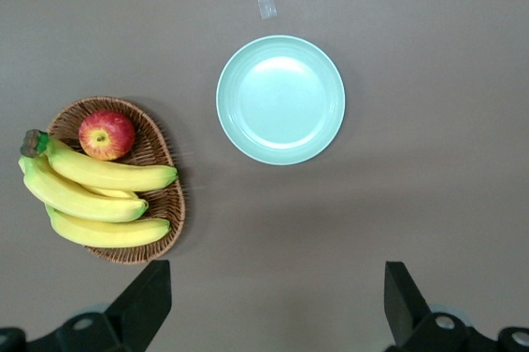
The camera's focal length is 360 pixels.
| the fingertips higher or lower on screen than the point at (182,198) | lower |
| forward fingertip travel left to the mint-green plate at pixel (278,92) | 16.3 in |
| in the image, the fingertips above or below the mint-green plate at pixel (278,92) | below |
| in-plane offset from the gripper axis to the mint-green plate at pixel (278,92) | 1.0 in left, 3.4 in up |
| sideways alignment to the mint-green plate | 1.0 in left |
